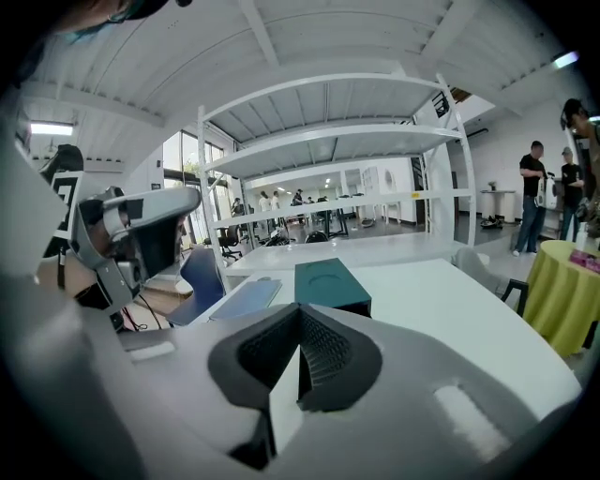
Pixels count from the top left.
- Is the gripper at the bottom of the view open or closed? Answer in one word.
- Open
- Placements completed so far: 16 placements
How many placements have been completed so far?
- So far, 16 placements have been completed.
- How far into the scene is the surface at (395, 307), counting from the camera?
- 0.272m
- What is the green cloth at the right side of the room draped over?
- The green cloth is draped over a round table.
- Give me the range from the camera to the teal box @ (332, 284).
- 0.310m
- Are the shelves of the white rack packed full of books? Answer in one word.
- No
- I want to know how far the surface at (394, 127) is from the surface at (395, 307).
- 0.910m
